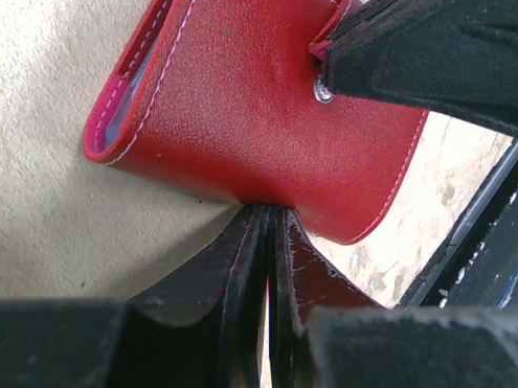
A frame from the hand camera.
The estimated depth of the red card holder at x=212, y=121 from the camera is 11.2 centimeters.
